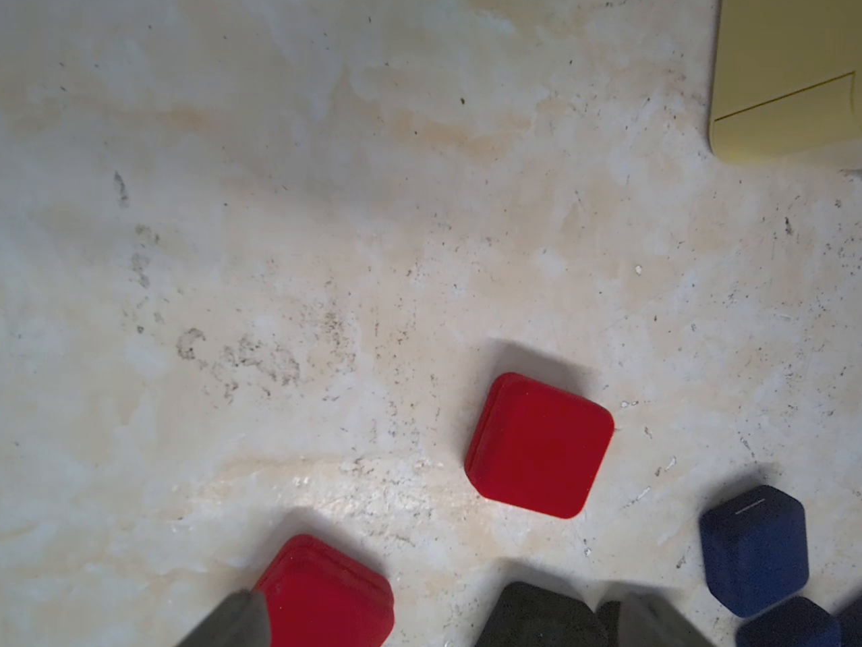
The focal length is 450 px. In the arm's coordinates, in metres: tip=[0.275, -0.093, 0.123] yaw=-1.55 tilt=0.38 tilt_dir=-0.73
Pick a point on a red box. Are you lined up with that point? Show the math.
Red box: pixel (543, 436)
Spot straight below the gripper: (363, 420)
Error right in the image ~ 0.076 m
Error up in the image ~ -0.007 m
Image right, in the arm's axes = (cos(yaw), sin(yaw)) = (cos(-1.55), sin(-1.55)) = (0.021, -1.000)
Image up, in the arm's axes = (-sin(yaw), cos(yaw)) = (1.000, 0.021)
Move = error right * image right + error up * image up = 0.076 * (0.021, -1.000) + (-0.007) * (1.000, 0.021) = (-0.005, -0.076) m
Goal = tip + move = (0.275, -0.093) + (-0.005, -0.076) = (0.270, -0.169) m
Length of the move = sqrt((-0.005)**2 + (-0.076)**2) = 0.076 m
Lined up (within 0.02 m)? 0.076 >= 0.02, so no
